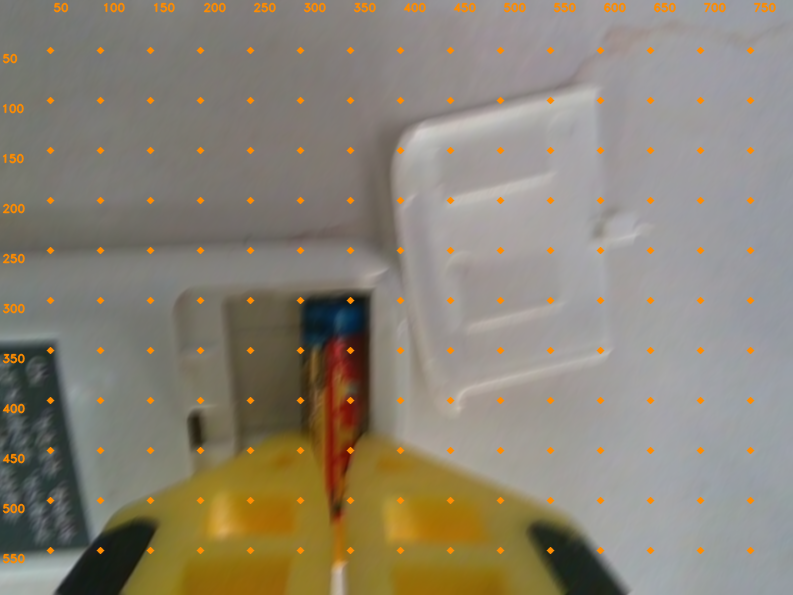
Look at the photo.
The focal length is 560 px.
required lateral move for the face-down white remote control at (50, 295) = left
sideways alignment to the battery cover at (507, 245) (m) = right by 0.027
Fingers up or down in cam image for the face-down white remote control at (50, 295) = up
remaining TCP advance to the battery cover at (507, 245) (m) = 0.013
